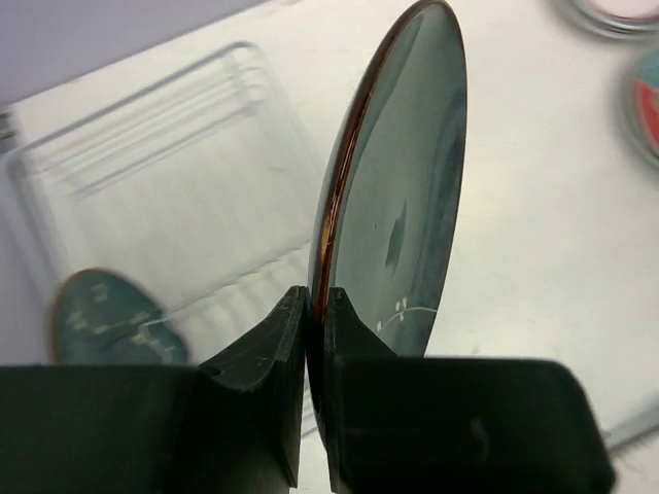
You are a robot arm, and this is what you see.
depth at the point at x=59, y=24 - 47.7 cm
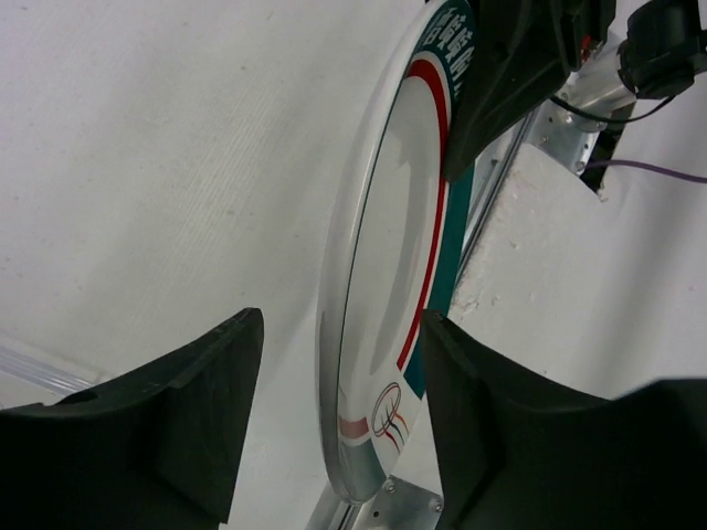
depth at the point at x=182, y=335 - 39.4 cm
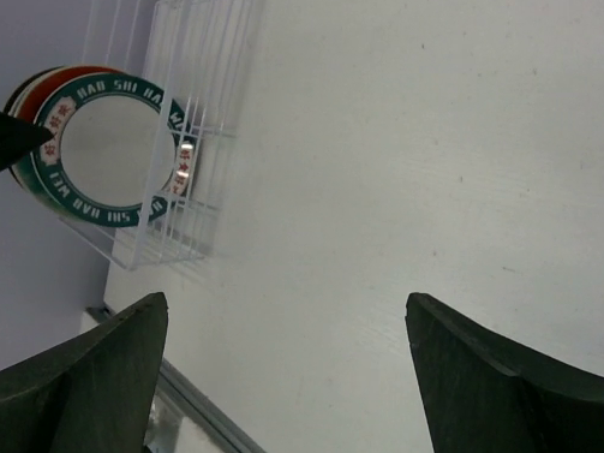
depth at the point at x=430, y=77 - 41.5 cm
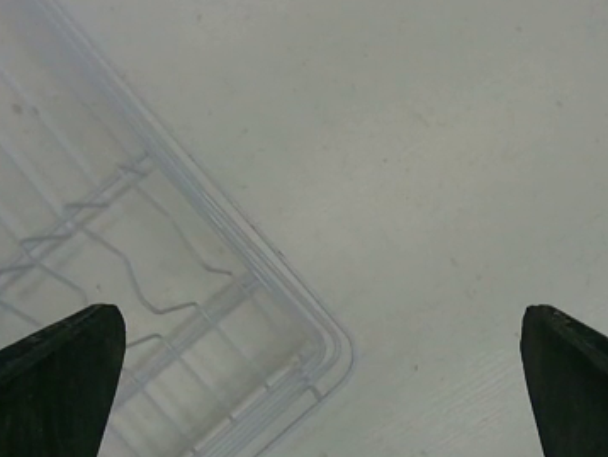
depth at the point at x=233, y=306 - 45.4 cm
